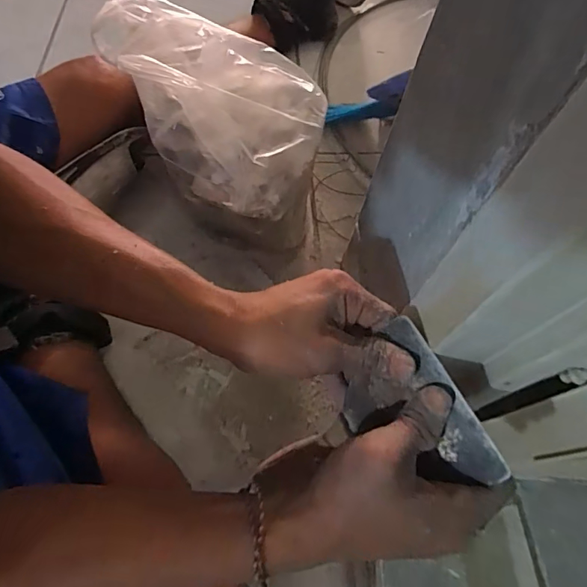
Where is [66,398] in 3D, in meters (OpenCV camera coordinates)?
(-0.185, 0.080, 0.383)

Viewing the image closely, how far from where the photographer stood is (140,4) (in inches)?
17.66

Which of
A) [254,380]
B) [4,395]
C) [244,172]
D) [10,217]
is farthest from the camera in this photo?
[254,380]

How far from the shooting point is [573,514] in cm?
49.1

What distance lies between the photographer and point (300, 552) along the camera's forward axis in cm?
27.9

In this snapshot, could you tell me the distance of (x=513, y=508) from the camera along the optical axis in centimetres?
47.7

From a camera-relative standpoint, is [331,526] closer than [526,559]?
Yes

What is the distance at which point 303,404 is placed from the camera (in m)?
0.49

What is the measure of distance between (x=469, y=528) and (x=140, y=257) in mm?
231

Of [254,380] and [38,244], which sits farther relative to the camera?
[254,380]

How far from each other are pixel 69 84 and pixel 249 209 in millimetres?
280

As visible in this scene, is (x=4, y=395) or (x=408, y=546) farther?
(x=4, y=395)

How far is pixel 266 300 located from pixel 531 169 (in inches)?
6.45

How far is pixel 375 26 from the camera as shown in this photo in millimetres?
756

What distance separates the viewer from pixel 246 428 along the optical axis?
47.1 cm

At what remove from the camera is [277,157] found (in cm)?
44.7

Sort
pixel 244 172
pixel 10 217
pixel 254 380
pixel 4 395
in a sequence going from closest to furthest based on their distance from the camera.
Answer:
pixel 10 217 < pixel 4 395 < pixel 244 172 < pixel 254 380

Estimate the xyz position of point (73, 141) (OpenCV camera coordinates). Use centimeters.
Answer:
(-25.4, -17.5, 48.9)

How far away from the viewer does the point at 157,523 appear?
0.934ft

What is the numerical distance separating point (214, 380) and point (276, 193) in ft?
0.65

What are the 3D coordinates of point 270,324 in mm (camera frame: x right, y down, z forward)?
(-16, 15, 283)

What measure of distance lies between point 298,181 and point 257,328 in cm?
23.3

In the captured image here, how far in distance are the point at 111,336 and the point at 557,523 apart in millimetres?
449
